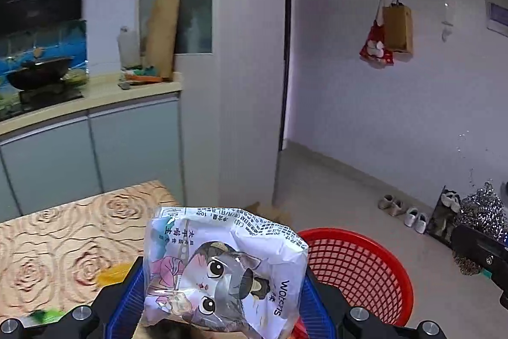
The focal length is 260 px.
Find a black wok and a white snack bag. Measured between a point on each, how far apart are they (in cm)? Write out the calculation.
Black wok: at (34, 75), depth: about 75.5 cm
White snack bag: at (219, 268), depth: about 10.3 cm
Difference in the image plane: about 86.5 cm
Depth difference = 75.5 - 10.3 = 65.2 cm
Total distance = sqrt(difference in the image plane^2 + depth difference^2) = sqrt(86.5^2 + 65.2^2) = 108.3 cm
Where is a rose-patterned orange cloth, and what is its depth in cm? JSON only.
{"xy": [20, 266], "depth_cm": 28.9}
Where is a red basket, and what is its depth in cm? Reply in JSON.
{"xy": [348, 260], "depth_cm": 38.4}
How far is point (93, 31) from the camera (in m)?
1.103
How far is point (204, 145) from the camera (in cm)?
100.2
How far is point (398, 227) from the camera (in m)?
1.414
